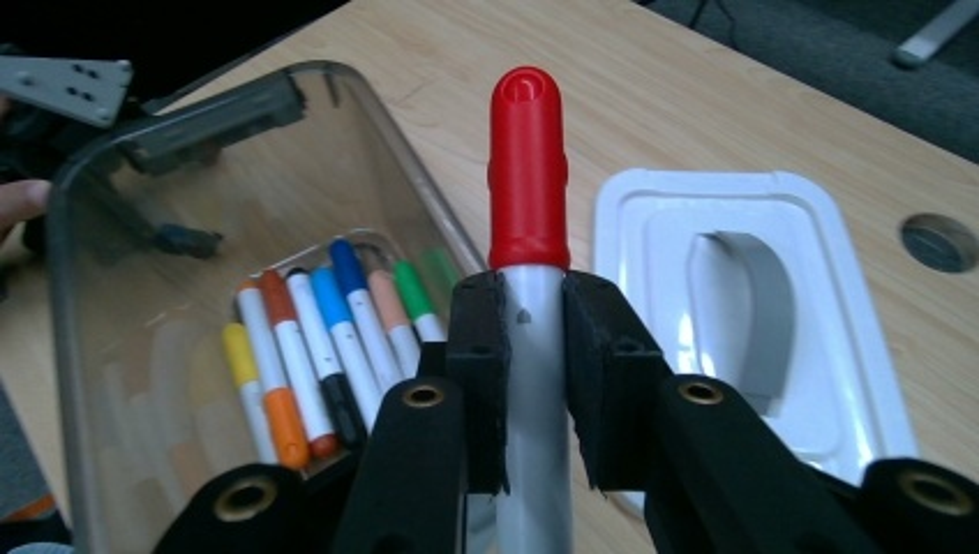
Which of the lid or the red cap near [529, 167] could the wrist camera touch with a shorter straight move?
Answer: the red cap
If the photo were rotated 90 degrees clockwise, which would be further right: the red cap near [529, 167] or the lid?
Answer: the red cap
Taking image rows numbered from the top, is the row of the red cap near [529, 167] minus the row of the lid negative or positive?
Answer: negative
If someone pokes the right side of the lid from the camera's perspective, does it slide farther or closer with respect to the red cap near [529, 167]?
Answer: closer
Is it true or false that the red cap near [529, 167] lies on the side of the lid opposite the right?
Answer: true
